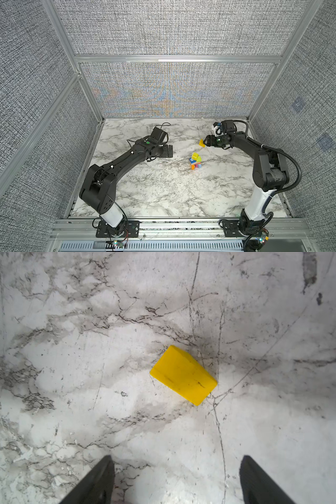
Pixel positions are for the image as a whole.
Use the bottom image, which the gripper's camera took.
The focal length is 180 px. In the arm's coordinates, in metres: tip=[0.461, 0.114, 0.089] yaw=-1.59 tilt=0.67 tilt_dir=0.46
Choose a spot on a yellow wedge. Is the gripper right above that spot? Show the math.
Yellow wedge: at (184, 375)
Going straight down, the gripper lands at: (203, 433)
Offset right in the image ≈ -0.011 m
Offset up in the image ≈ 0.049 m
Image right, in the arm's axes = (cos(yaw), sin(yaw)) = (cos(-1.59), sin(-1.59)) = (-0.019, -1.000)
Image up, in the arm's axes = (-sin(yaw), cos(yaw)) = (1.000, -0.019)
Move = offset right × image right + offset up × image up = -0.011 × (-0.019, -1.000) + 0.049 × (1.000, -0.019) = (0.049, 0.010) m
Target = tip + move = (0.461, 0.114) + (0.049, 0.010) = (0.510, 0.124) m
Distance to move = √(0.049² + 0.010²) = 0.050 m
Lined up (within 0.02 m)? 0.050 ≥ 0.02, so no
